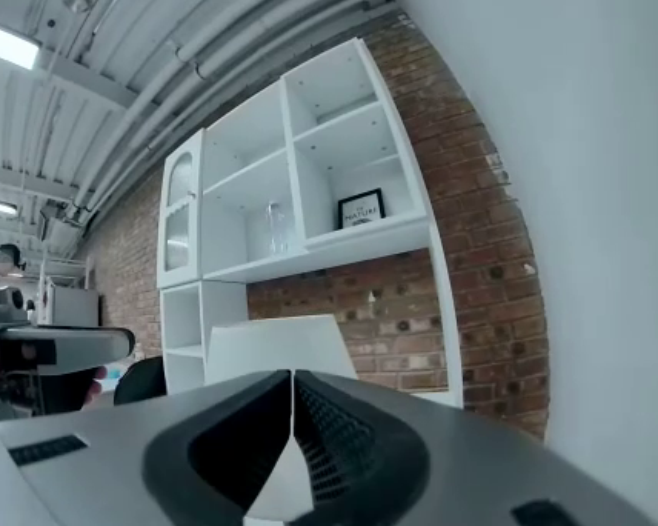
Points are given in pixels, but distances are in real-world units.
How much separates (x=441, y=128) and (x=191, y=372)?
1377mm

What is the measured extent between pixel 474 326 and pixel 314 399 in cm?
73.4

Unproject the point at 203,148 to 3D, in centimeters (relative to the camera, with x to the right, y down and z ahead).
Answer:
(-49.7, -46.9, 79.9)

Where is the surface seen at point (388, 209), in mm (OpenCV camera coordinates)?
(191, -168, 732)

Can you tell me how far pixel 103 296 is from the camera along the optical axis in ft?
6.06

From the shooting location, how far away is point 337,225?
0.77 meters

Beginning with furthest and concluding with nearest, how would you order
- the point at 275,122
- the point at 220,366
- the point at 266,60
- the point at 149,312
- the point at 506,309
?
the point at 149,312 → the point at 266,60 → the point at 275,122 → the point at 506,309 → the point at 220,366

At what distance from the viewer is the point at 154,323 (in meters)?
1.31

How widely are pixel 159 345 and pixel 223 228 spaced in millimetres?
1085

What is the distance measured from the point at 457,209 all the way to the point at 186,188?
39.16 inches

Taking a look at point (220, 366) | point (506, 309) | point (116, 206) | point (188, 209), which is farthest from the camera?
point (116, 206)

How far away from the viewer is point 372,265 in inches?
31.49

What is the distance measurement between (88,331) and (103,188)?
274.9 cm

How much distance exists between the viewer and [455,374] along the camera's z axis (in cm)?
41.5

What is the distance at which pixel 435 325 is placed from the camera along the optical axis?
699 millimetres

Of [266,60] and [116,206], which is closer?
[266,60]

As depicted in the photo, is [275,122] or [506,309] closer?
[506,309]

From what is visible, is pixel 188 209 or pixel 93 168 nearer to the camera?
pixel 188 209

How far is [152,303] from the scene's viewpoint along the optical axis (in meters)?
1.34

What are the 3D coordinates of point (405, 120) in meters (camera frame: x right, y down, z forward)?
(0.305, -0.543, 0.809)

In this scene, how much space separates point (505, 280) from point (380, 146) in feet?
1.82

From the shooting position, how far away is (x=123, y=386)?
58.7 centimetres

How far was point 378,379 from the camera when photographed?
74.1cm
